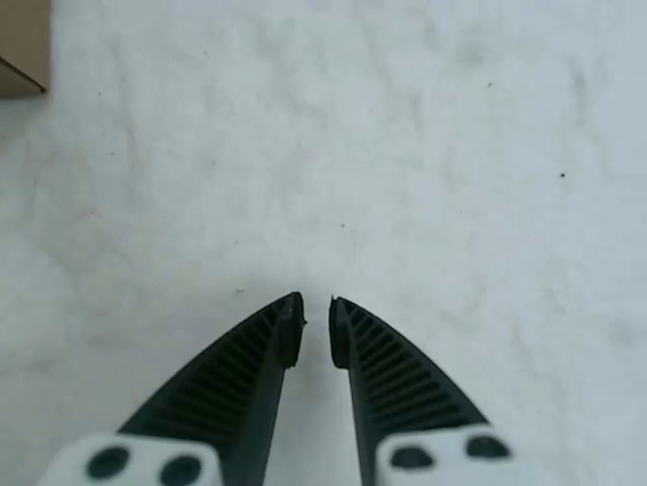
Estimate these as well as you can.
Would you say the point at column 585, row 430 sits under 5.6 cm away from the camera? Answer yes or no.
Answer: no
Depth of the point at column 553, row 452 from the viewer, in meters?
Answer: 0.132
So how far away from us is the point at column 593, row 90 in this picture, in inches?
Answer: 5.6
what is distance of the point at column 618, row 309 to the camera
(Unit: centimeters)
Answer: 13.8
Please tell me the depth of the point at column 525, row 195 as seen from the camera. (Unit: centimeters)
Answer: 14.3
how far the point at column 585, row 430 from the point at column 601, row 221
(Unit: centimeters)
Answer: 6.1
